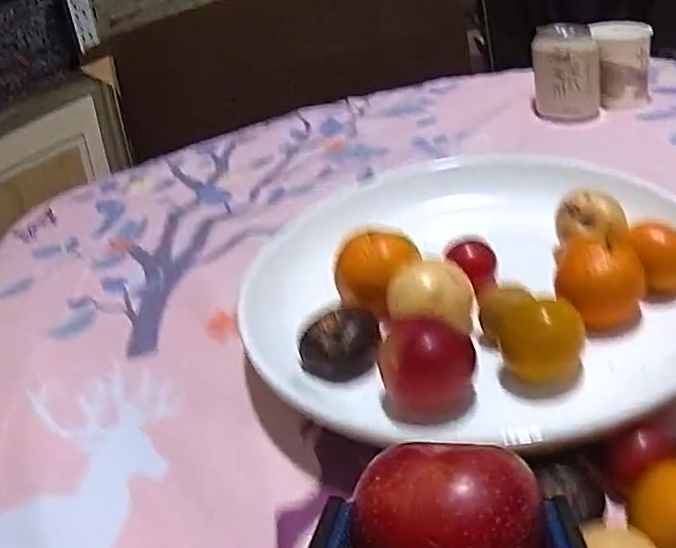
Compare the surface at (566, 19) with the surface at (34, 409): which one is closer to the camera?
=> surface at (34, 409)
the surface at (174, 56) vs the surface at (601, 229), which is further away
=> surface at (174, 56)
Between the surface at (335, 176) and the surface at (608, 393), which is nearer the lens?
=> surface at (608, 393)
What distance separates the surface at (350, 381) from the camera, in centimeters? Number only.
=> 27.7
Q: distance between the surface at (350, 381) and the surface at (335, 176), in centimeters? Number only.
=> 28.5
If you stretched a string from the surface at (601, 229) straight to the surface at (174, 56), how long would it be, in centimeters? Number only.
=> 124.4
